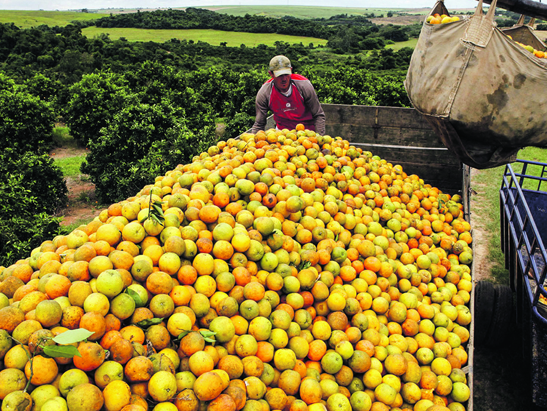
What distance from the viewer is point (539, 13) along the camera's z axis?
3205 mm

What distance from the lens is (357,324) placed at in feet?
9.82

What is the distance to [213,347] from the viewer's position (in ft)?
7.70

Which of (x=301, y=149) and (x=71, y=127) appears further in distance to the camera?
(x=71, y=127)

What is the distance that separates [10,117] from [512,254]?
1223cm

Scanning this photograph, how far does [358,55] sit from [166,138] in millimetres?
32122

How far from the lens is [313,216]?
3531 millimetres

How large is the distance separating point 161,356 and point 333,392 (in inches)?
48.5

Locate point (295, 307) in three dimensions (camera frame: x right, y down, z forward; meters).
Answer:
(0.18, 0.80, 2.84)

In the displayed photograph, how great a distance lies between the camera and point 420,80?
362cm

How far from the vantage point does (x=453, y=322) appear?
11.4 feet

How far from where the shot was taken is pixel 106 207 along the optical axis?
9.44m

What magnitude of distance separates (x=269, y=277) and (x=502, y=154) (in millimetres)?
2640

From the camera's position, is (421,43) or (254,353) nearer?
(254,353)

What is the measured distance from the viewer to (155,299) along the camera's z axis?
2356mm

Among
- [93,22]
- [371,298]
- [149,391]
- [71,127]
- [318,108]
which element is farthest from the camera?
[93,22]

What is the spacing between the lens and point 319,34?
179 feet

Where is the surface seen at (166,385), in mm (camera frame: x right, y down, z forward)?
(-597, 998, 2009)

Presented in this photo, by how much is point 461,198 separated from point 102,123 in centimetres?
1006

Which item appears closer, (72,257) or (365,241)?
(72,257)

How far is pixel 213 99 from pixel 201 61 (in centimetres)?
1656

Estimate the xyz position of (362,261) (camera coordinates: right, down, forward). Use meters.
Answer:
(0.89, 0.55, 3.59)

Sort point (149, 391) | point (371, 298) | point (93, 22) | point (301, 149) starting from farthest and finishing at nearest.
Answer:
point (93, 22) > point (301, 149) > point (371, 298) > point (149, 391)
